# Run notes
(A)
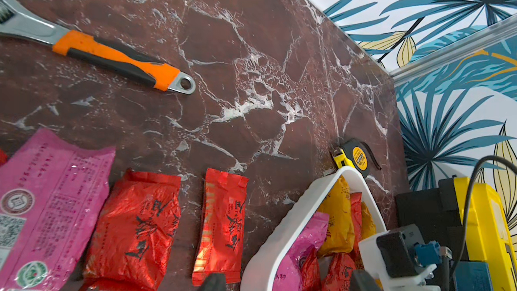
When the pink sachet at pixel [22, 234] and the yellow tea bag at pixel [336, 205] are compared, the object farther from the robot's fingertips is the yellow tea bag.
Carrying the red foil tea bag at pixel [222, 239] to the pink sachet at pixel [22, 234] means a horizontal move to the left in the frame.
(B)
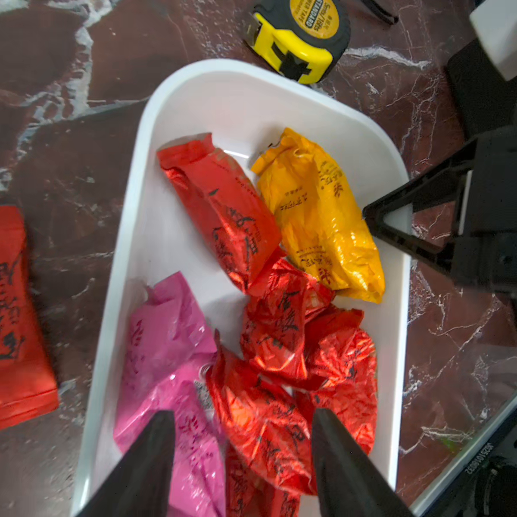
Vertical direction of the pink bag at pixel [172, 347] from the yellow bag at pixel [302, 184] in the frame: down
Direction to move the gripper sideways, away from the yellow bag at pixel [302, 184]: left.
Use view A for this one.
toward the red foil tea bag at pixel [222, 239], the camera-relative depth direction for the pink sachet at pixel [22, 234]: farther
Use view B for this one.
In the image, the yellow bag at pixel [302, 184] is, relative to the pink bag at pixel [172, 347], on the right.
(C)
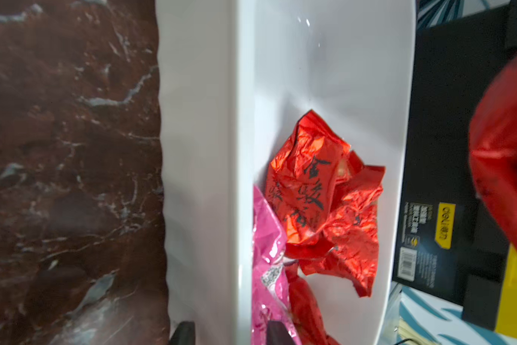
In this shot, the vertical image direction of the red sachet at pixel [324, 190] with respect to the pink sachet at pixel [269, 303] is up.
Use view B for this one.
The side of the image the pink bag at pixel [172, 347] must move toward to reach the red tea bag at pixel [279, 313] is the right.
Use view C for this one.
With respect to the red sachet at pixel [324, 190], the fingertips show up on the left side of the frame.
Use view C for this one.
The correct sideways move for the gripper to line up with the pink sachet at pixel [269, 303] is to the right.
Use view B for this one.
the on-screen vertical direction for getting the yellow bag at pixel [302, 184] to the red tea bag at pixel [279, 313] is down
